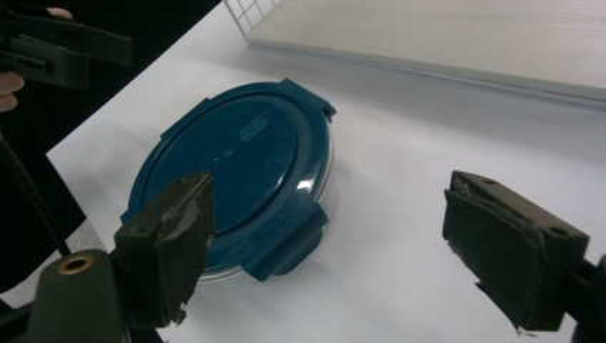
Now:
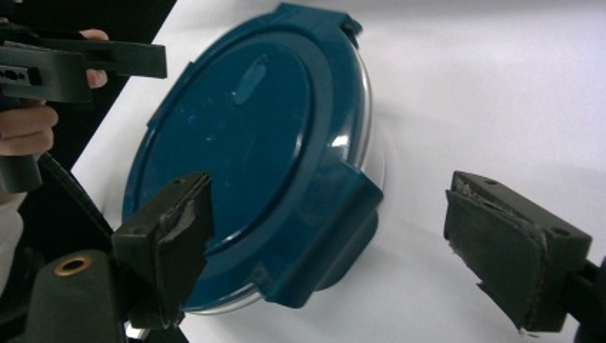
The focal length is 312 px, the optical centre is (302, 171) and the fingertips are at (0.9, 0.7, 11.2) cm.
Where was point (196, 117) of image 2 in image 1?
[206, 141]
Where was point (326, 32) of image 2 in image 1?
[312, 109]
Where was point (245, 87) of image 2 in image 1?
[250, 130]
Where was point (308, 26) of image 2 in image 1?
[301, 101]
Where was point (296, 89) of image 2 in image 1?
[284, 141]
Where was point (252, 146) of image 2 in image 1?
[246, 171]
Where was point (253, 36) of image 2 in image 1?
[261, 95]
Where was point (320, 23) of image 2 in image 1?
[310, 102]
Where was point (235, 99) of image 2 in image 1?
[241, 136]
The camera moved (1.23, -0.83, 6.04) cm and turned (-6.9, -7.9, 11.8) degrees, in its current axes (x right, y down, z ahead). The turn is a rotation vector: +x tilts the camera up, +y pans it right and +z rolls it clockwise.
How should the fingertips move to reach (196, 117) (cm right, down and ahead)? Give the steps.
In image 1: (206, 141)
Lens distortion: small
With the camera's turn undone = (206, 141) rotated by (6.9, 7.9, -11.8) degrees = (242, 120)
Disparity in x = 242 - 196 = 46 px
Pixels from centre = 242 - 302 = -60 px
Depth = (focal length × move right - pixels from centre × move ahead) / disparity = (312 × 1.23 - (-60) × 6.04) / 46 = (383.76 - (-362.4)) / 46 = 746.16 / 46 = 16.2 cm
Right of the camera = (x - centre x) × depth / focal length = (196 - 302) × 16.2 / 312 = -5.5 cm
Down from the camera = (y - centre y) × depth / focal length = (117 - 171) × 16.2 / 312 = -2.8 cm
From the fingertips = (right, down, depth) - fingertips = (-5.5, -2.8, 16.2) - (0.9, 0.7, 11.2) = (-6.4, -3.5, 5.0) cm
Would closing now pinch that exact spot? no
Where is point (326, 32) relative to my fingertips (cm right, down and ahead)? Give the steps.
In image 1: (312, 109)
Lens distortion: small
With the camera's turn undone = (312, 109) rotated by (6.9, 7.9, -11.8) degrees = (339, 63)
Disparity in y = 63 - 32 = 31 px
Pixels from centre = 63 - 171 = -108 px
Depth = (focal length × move down - pixels from centre × move ahead) / disparity = (312 × (-0.83) - (-108) × 6.04) / 31 = (-258.96 - (-652.32)) / 31 = 393.36 / 31 = 12.7 cm
Right of the camera = (x - centre x) × depth / focal length = (326 - 302) × 12.7 / 312 = 1.0 cm
Down from the camera = (y - centre y) × depth / focal length = (32 - 171) × 12.7 / 312 = -5.7 cm
From the fingertips = (right, down, depth) - fingertips = (1.0, -5.7, 12.7) - (0.9, 0.7, 11.2) = (0.1, -6.4, 1.5) cm
Would closing now pinch that exact spot? no
